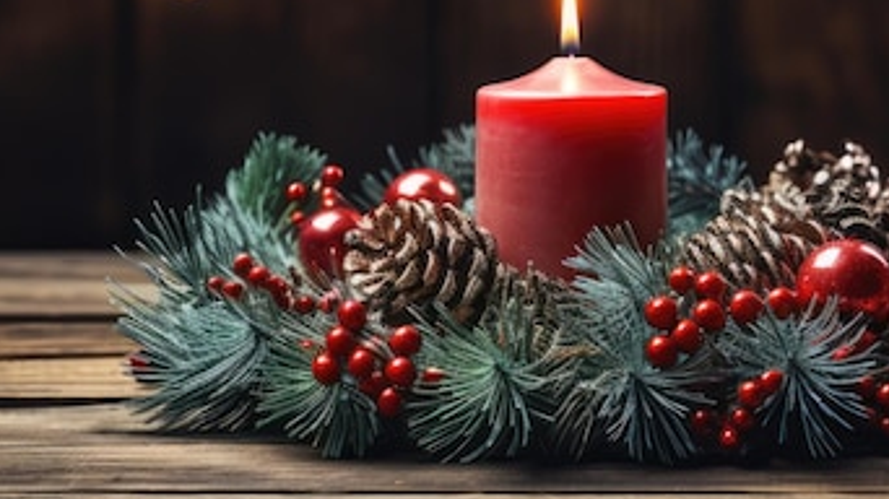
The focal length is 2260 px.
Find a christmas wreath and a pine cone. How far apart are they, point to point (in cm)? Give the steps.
Christmas wreath: pixel (593, 344), depth: about 81.8 cm
Pine cone: pixel (422, 261), depth: about 84.6 cm
Gap across the image: about 6.9 cm
Depth gap = 84.6 - 81.8 = 2.8 cm
Straight-line distance = sqrt(gap across the image^2 + depth gap^2) = sqrt(6.9^2 + 2.8^2) = 7.4 cm
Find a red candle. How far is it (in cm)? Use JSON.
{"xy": [567, 154], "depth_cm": 88.7}
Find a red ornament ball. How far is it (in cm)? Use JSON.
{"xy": [851, 279], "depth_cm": 82.8}
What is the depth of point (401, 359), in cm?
80.8
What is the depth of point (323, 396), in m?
0.823
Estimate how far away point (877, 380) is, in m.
0.835
